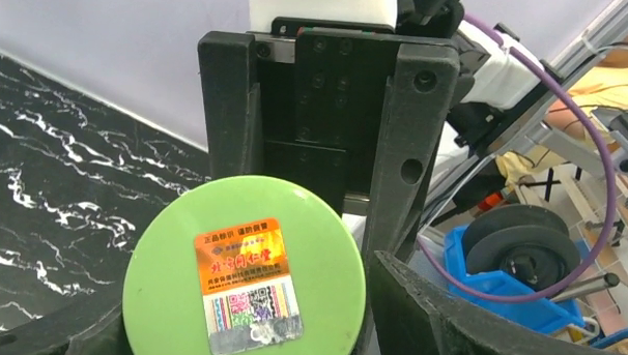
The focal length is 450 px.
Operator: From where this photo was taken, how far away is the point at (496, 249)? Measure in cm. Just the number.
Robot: 85.3
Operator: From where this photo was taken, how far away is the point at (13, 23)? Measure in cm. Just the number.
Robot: 70.0
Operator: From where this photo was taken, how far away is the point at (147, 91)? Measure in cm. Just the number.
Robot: 76.5
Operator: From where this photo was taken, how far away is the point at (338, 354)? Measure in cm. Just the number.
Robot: 8.9
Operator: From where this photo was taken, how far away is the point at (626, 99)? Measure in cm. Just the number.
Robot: 134.3
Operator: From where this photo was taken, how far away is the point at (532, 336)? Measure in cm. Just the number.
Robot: 8.0
